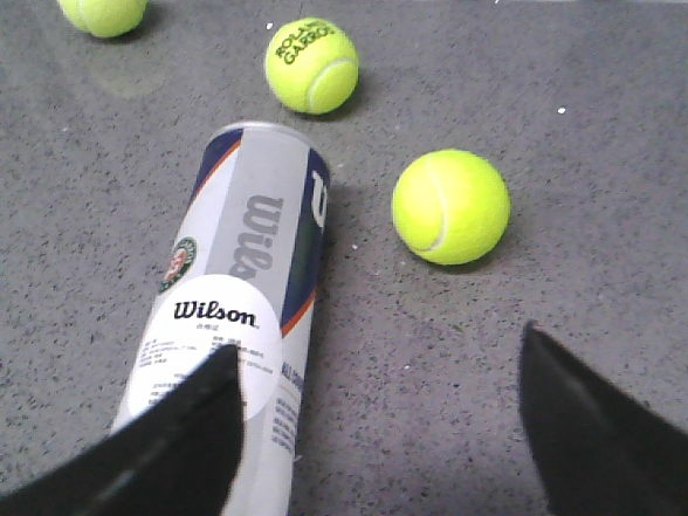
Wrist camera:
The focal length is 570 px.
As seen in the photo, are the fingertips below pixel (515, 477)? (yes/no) no
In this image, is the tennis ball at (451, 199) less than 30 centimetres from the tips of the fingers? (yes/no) yes
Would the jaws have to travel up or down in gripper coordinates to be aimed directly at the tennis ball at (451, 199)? down
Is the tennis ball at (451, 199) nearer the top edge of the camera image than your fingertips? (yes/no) yes
